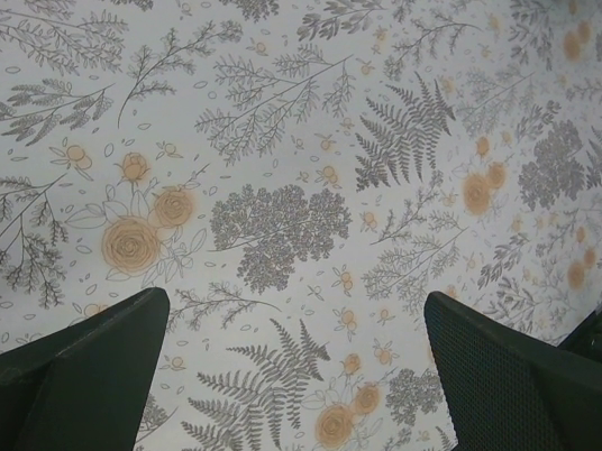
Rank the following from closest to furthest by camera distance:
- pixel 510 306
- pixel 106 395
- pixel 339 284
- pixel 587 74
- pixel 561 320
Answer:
pixel 106 395, pixel 339 284, pixel 510 306, pixel 561 320, pixel 587 74

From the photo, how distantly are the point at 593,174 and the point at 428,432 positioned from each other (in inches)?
16.92

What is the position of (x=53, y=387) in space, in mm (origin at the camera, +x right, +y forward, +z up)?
(-47, 80, -31)

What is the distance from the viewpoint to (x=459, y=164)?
48.0 centimetres

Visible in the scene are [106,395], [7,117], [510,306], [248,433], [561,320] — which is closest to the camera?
[106,395]

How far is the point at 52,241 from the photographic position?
0.938 feet

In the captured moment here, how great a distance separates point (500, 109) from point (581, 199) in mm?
195

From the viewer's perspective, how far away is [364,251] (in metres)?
0.411

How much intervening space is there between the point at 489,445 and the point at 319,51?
0.363 metres

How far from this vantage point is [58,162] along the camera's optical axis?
29.0 centimetres

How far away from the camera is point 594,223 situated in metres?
0.611

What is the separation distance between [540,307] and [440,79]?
0.308 m

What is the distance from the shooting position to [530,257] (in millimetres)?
537

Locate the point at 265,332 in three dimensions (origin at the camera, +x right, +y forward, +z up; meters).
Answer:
(-0.029, 0.358, -0.088)

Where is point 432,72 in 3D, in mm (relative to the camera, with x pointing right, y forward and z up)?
(137, 465, 159)

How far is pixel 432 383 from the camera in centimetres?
44.8

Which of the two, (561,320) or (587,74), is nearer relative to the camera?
(561,320)

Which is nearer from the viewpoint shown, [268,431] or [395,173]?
[268,431]

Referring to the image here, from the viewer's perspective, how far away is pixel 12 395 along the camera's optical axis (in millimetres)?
69

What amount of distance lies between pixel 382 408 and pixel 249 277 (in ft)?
0.623

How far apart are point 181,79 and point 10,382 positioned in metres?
0.299

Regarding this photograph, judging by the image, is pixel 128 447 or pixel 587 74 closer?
pixel 128 447

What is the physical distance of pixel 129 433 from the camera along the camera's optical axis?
116 millimetres
